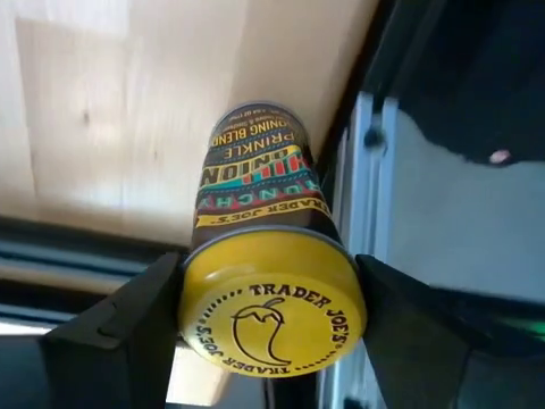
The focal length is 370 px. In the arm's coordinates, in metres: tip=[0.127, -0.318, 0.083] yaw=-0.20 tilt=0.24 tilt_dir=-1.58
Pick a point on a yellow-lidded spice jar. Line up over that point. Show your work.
Yellow-lidded spice jar: pixel (257, 205)
Spot straight below the gripper: (257, 272)
Offset right in the image: about -0.001 m
Offset up in the image: about 0.020 m
Image right, in the arm's axes = (cos(yaw), sin(yaw)) = (cos(-0.20), sin(-0.20)) = (0.980, -0.199)
Image up, in the arm's axes = (-sin(yaw), cos(yaw)) = (0.199, 0.980)
Move = offset right * image right + offset up * image up = -0.001 * (0.980, -0.199) + 0.020 * (0.199, 0.980) = (0.003, 0.020) m
Target = tip + move = (0.127, -0.318) + (0.003, 0.020) = (0.130, -0.298) m
Length of the move = sqrt(0.003^2 + 0.020^2) = 0.02022 m
Lined up before the move (within 0.02 m)? 0.02022 >= 0.02, so no
